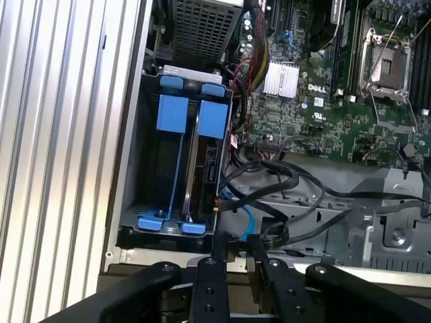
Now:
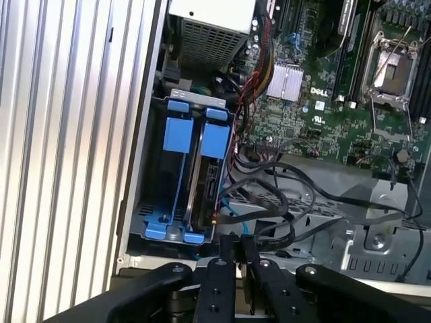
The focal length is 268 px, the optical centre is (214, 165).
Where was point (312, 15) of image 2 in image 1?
[302, 15]
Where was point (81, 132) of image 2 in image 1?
[72, 138]
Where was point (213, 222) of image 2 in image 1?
[215, 209]
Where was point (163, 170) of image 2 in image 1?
[160, 174]
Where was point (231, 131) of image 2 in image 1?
[229, 109]
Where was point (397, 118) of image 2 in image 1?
[399, 112]
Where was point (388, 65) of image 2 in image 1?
[383, 60]
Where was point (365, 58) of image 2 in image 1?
[359, 54]
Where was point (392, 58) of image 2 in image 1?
[387, 53]
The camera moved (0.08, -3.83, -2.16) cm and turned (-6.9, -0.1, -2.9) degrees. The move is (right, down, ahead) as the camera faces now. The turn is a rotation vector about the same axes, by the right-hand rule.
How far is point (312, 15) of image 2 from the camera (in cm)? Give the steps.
In image 1: (302, 15)
Lens distortion: small
Corrected for the turn = (302, 15) rotated by (6.9, 0.1, 2.9) degrees = (318, -26)
Parallax in y = -26 - 15 = -41 px
Pixels from centre = -26 - 165 = -191 px
Depth = (focal length * move down - pixels from centre * move ahead) / parallax = (268 * (-3.83) - (-191) * (-2.16)) / (-41) = (-1026.44 - 412.56) / (-41) = -1439 / (-41) = 35.1 cm
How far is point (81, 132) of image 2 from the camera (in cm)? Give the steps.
In image 1: (72, 138)
Lens distortion: small
Corrected for the turn = (72, 138) rotated by (6.9, 0.1, 2.9) degrees = (72, 98)
Parallax in y = 98 - 132 = -34 px
Pixels from centre = 98 - 165 = -67 px
Depth = (focal length * move down - pixels from centre * move ahead) / parallax = (268 * (-3.83) - (-67) * (-2.16)) / (-34) = (-1026.44 - 144.72) / (-34) = -1171.16 / (-34) = 34.4 cm
